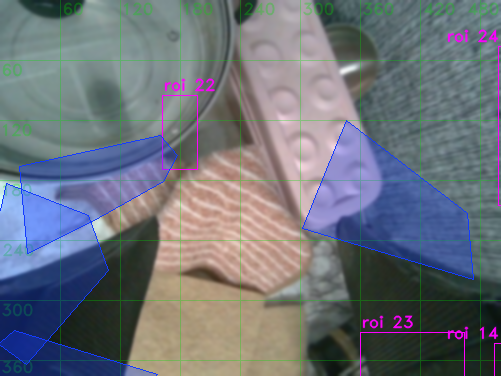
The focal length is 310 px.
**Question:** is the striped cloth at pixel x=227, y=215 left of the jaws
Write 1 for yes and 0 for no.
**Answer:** 1

